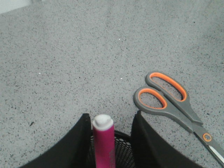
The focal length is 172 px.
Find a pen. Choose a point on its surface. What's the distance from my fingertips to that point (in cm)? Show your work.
Where the fingertips would meet: at (111, 126), depth ≈ 11.6 cm
Pen: at (104, 143), depth ≈ 12.4 cm
Ahead = object depth - fingertip depth = 12.4 - 11.6 = 0.8 cm
Right of the fingertips ≈ -0.5 cm
Down from the fingertips ≈ 1.5 cm
Straight-line distance = sqrt(ahead^2 + right^2 + down^2) = sqrt(0.8^2 + (-0.5)^2 + 1.5^2) = 1.8 cm
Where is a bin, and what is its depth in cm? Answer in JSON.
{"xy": [122, 150], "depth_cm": 14.6}
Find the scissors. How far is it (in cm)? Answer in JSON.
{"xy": [168, 101], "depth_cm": 25.8}
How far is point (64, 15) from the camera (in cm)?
38.5
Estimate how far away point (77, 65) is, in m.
0.302
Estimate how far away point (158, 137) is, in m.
0.086
